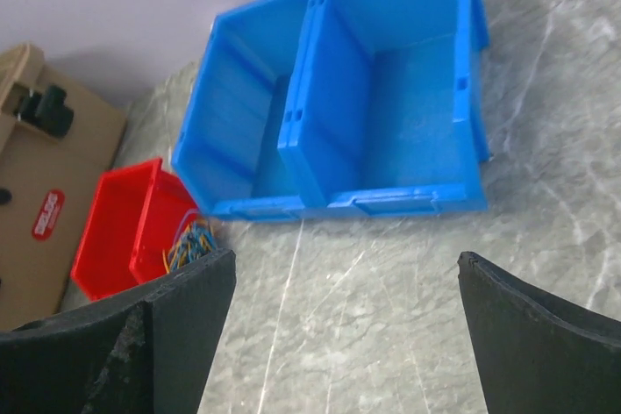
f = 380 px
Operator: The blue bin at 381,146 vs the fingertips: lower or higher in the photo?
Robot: Higher.
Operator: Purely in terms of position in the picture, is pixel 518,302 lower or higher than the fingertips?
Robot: Lower.
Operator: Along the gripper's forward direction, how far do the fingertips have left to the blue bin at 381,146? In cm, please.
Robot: 23.8 centimetres.
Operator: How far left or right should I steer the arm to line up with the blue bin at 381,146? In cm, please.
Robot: 2.9 centimetres right.
